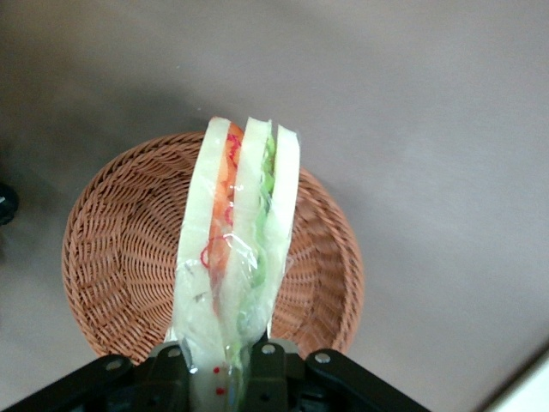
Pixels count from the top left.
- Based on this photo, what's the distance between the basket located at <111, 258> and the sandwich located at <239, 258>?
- Approximately 0.278 meters.
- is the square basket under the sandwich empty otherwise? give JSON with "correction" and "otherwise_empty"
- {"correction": "the basket is round, not square", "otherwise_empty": true}
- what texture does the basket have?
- woven wicker-like texture
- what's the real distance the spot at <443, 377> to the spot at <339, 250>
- Around 0.226 meters, point to point.
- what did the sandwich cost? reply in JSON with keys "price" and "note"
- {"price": null, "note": "can't tell the price from the photo"}
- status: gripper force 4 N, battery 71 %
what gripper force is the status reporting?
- The reported gripper force is 4 N.
